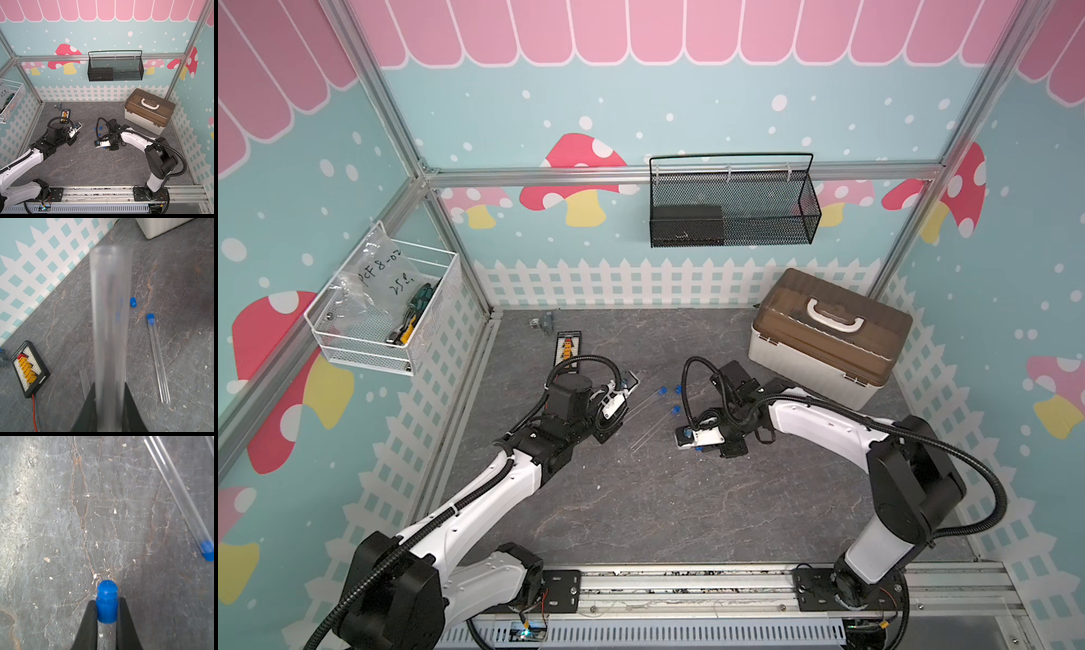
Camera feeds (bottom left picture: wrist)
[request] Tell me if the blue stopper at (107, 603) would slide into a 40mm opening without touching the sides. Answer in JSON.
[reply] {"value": true}
